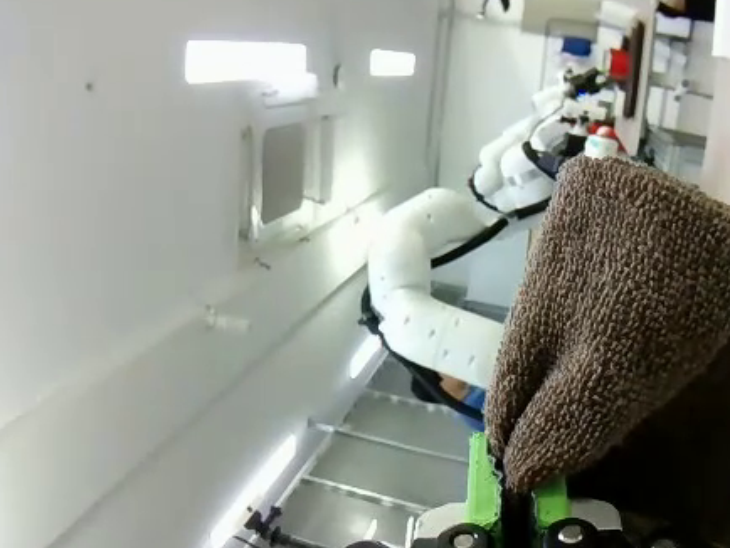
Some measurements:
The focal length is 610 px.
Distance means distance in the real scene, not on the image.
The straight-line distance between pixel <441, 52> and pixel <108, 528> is 493 centimetres.
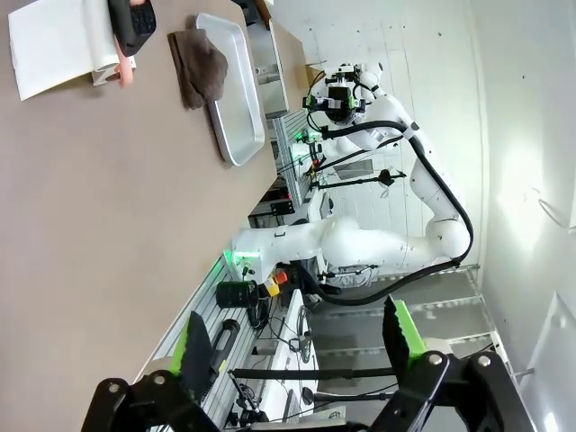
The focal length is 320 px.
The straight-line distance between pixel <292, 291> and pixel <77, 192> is 111 centimetres.
